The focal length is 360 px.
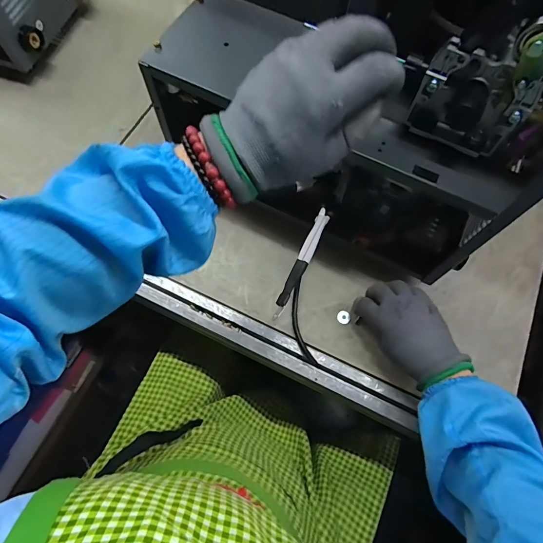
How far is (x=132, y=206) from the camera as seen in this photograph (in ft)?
0.82

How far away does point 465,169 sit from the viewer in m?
0.35

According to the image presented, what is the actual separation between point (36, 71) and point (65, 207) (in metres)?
0.64

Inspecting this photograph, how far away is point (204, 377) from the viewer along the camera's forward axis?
2.106 ft

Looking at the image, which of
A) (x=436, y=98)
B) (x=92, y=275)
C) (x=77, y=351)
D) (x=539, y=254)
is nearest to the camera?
(x=92, y=275)

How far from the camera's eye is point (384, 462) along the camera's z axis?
1.974 ft

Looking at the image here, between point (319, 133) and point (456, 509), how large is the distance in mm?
382

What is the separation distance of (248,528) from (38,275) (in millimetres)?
222

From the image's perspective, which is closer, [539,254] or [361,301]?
[361,301]

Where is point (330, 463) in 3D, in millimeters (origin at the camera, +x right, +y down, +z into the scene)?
(98, 318, 601)

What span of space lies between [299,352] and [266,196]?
9.12 inches

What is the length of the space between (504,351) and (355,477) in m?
0.30

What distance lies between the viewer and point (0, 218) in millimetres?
233

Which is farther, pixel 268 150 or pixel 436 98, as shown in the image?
pixel 436 98

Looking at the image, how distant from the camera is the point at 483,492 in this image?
0.32m

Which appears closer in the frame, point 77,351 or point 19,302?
point 19,302

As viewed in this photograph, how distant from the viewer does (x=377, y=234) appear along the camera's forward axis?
516mm

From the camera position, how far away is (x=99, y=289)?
0.889 ft

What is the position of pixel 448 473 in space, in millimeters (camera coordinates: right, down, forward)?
(180, 205, 369)

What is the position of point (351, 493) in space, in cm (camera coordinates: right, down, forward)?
(12.4, 34.3, 56.0)

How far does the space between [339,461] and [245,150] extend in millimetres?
550

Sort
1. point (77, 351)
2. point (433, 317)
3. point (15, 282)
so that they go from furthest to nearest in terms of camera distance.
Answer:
1. point (77, 351)
2. point (433, 317)
3. point (15, 282)

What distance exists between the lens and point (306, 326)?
0.51 m
